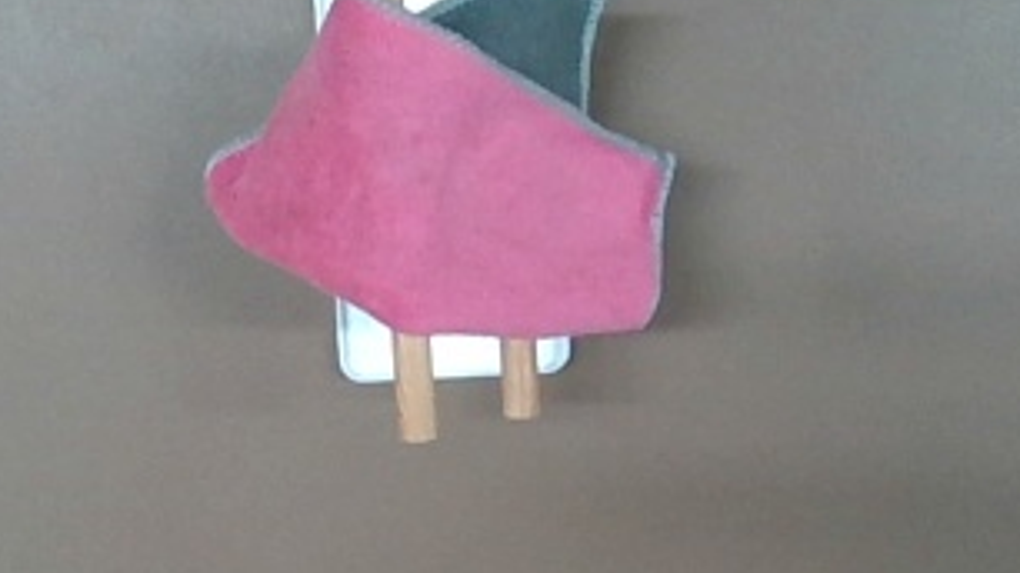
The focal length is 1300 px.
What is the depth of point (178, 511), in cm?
63.0
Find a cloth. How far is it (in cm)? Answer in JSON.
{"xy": [428, 174], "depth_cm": 45.7}
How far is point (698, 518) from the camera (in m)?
0.62
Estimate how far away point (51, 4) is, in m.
0.58
